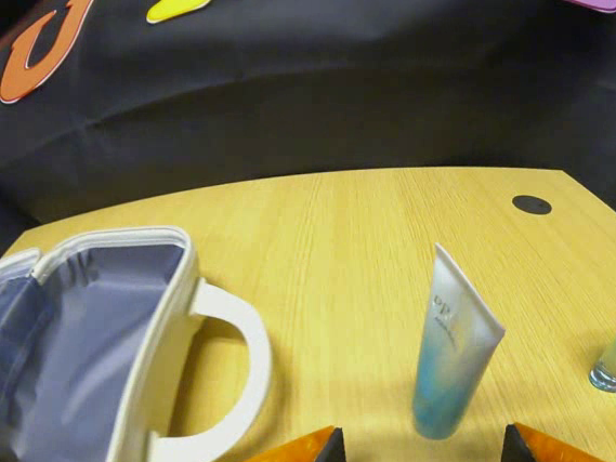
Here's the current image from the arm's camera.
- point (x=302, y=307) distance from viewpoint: 278 mm
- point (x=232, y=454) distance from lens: 171 mm
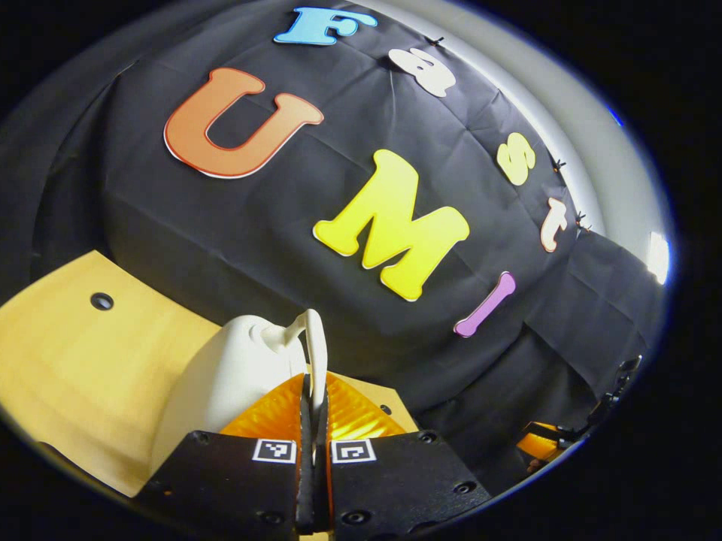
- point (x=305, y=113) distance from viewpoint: 374 mm
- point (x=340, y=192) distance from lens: 460 mm
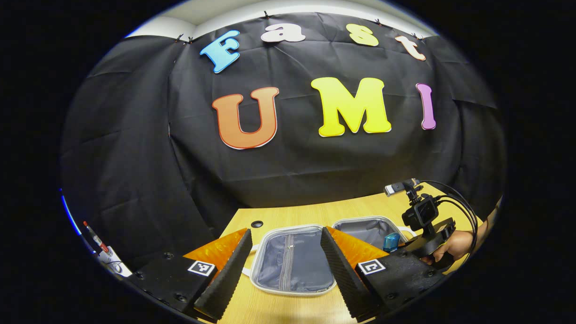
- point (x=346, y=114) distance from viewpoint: 546 mm
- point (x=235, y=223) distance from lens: 551 mm
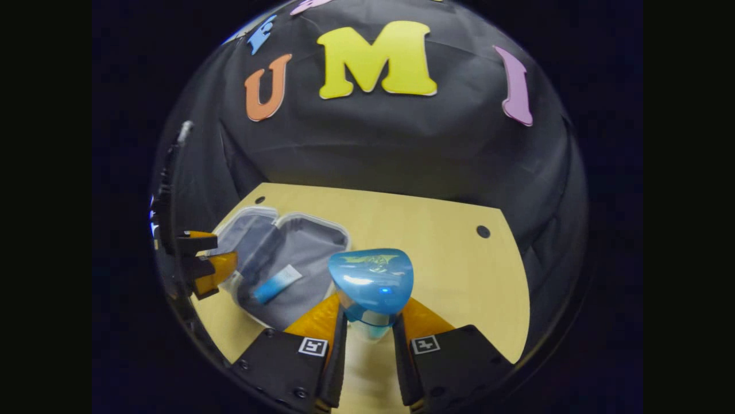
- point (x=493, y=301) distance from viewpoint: 302 mm
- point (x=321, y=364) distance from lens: 55 mm
